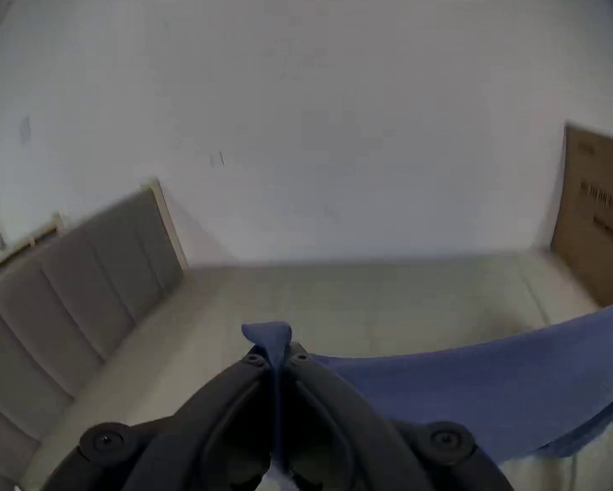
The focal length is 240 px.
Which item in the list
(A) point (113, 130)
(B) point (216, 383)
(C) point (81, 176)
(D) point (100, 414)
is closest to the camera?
(B) point (216, 383)

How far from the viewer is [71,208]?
2.713 feet

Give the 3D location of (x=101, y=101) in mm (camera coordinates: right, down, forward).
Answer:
(-760, -565, 571)

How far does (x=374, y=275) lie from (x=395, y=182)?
272 mm

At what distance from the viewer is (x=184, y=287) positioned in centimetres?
70.5

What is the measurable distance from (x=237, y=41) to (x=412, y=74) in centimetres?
48.4

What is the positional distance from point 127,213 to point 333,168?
63.7 centimetres

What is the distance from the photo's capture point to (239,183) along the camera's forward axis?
2.330 ft

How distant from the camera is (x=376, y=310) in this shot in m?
0.533

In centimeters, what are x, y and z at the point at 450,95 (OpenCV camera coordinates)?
(41.2, -40.7, 50.9)

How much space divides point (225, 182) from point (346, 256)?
451 millimetres

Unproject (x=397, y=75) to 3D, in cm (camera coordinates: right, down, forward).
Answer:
(25.7, -44.6, 50.8)

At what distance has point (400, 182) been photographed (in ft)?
2.143

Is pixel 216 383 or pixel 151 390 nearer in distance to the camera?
pixel 216 383

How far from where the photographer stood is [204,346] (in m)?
0.482

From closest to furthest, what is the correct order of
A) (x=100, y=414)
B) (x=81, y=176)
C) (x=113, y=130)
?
(x=100, y=414)
(x=113, y=130)
(x=81, y=176)

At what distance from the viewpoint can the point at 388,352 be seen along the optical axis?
16.79 inches

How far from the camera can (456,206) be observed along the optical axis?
66.1 cm

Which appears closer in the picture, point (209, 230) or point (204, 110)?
point (204, 110)

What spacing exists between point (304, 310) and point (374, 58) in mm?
678

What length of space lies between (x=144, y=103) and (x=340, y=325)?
90.4cm

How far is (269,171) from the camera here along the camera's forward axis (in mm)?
684

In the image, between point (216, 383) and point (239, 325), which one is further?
point (239, 325)
